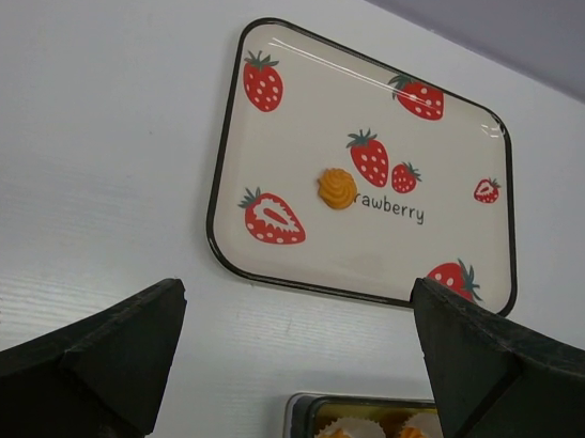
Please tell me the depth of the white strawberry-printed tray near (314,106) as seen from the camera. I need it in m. Its depth is about 0.42 m.
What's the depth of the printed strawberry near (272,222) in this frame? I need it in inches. Close to 15 in.
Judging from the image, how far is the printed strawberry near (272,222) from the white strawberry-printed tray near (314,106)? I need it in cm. 14 cm
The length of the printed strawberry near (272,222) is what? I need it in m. It's 0.07 m long.
